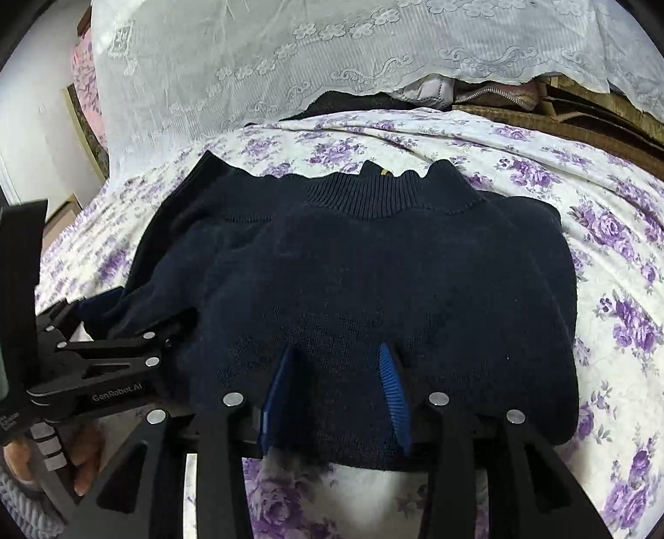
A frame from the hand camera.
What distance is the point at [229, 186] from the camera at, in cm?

23.1 centimeters.

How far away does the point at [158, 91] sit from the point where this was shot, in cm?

52.4 centimeters.

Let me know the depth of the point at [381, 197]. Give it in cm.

18.4 centimeters.

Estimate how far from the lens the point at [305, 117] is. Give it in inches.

20.6 inches.

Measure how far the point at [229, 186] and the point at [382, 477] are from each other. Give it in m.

0.250 meters.

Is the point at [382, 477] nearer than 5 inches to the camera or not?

Yep.

